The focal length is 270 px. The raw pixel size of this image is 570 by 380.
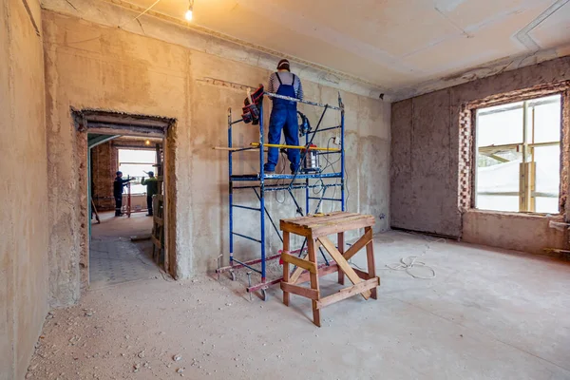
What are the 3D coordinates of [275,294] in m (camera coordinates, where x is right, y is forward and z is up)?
(-0.09, 2.85, -1.09)

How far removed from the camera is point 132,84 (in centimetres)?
288

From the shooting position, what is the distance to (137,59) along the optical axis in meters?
2.91

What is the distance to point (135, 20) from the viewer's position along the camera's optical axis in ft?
9.41

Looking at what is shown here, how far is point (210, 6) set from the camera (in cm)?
275

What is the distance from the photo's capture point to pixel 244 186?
360 cm

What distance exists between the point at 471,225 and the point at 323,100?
3.41 meters

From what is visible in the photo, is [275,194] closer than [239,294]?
No

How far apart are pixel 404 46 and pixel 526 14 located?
1.26m

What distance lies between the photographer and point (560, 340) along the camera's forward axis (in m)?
2.00

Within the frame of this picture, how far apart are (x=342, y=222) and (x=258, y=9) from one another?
234 centimetres

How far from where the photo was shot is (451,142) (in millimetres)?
4992

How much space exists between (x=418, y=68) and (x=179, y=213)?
436 cm

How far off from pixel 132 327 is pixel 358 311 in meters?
1.92

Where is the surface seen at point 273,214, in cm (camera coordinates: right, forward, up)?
(-18, 407, -36)

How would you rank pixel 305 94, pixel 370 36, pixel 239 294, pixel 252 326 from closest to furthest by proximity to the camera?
pixel 252 326 < pixel 239 294 < pixel 370 36 < pixel 305 94

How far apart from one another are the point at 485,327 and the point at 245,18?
3694mm

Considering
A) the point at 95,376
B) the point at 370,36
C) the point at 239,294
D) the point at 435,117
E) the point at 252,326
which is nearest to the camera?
the point at 95,376

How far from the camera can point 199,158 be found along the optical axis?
3322 millimetres

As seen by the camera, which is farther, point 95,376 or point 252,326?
point 252,326

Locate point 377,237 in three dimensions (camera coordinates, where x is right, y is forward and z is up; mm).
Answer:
(1796, 5301, -930)

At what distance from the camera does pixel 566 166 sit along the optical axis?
12.9 feet

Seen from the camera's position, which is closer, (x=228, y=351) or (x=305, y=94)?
(x=228, y=351)
